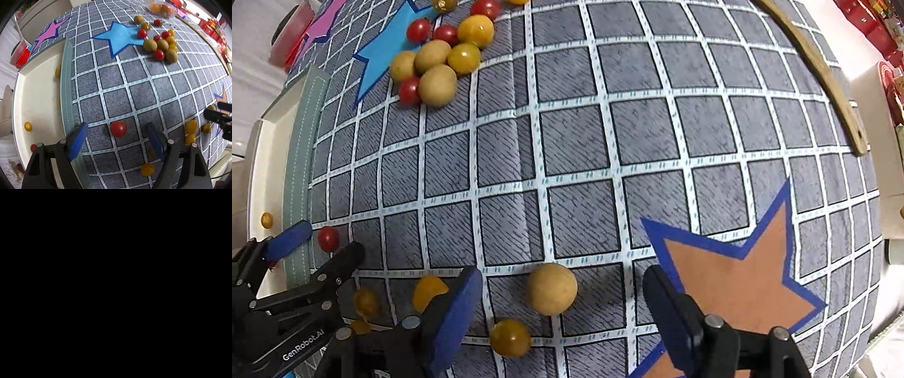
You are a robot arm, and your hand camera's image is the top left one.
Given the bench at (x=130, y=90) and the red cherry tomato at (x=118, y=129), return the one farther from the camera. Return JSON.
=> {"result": "bench"}
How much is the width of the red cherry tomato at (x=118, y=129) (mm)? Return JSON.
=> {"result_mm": 21}
